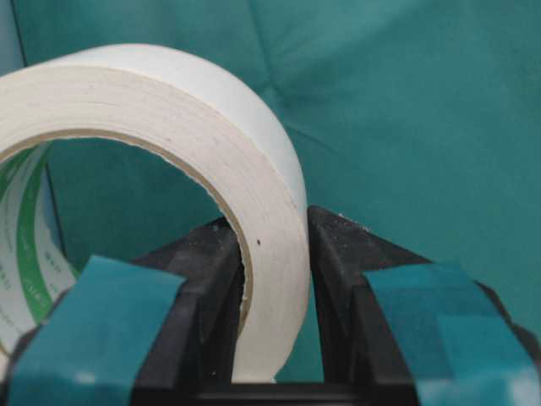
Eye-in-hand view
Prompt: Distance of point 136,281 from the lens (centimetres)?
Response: I'd estimate 8.8 centimetres.

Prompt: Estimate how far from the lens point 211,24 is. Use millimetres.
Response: Approximately 383 millimetres.

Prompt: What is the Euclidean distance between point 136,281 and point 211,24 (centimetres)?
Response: It comes to 32.6 centimetres.

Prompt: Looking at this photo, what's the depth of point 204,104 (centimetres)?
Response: Estimated at 11.7 centimetres.

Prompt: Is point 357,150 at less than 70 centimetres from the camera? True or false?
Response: True

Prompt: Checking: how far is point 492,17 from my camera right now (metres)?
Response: Maybe 0.295 metres.

